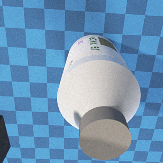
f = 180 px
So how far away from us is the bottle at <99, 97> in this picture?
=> roughly 0.115 m
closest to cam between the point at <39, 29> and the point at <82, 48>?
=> the point at <82, 48>
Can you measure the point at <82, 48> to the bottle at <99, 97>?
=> roughly 0.074 m
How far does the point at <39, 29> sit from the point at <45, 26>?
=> roughly 0.008 m
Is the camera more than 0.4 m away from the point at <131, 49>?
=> no
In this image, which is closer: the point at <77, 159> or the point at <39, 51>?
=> the point at <39, 51>
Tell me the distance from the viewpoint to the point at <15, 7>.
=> roughly 0.215 m
